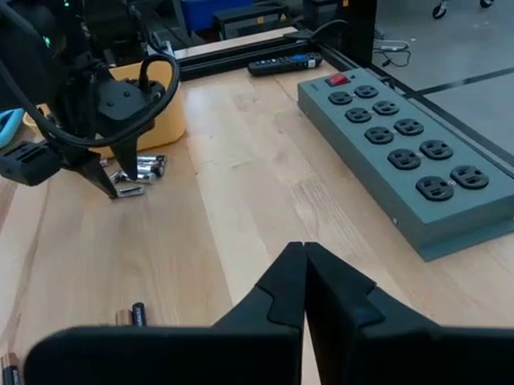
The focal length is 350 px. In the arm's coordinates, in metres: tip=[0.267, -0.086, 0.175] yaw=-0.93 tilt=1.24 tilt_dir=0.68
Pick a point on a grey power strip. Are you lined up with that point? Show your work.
Grey power strip: at (449, 198)
Going straight down, the gripper lands: below the picture
Offset right in the picture ~ 0.137 m
Offset up in the picture ~ 0.166 m
Picture right, in the arm's axes = (cos(yaw), sin(yaw)) = (cos(-0.93), sin(-0.93)) = (0.598, -0.802)
Picture up, in the arm's axes = (-sin(yaw), cos(yaw)) = (0.802, 0.598)
Move = offset right * picture right + offset up * picture up = 0.137 * (0.598, -0.802) + 0.166 * (0.802, 0.598) = (0.215, -0.011) m
Goal = tip + move = (0.267, -0.086) + (0.215, -0.011) = (0.482, -0.097) m
Length of the move = sqrt(0.215**2 + (-0.011)**2) = 0.215 m
Lined up (within 0.02 m)? 0.215 >= 0.02, so no
